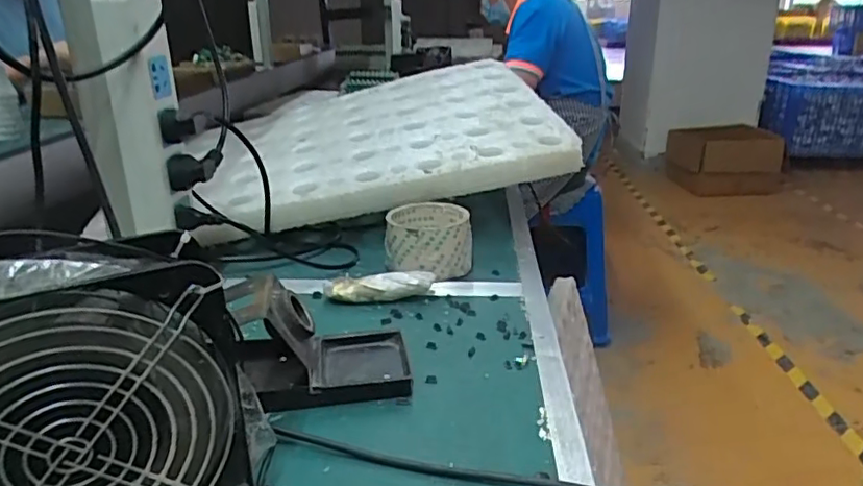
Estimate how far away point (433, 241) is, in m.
0.598
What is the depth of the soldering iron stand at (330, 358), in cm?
43.5
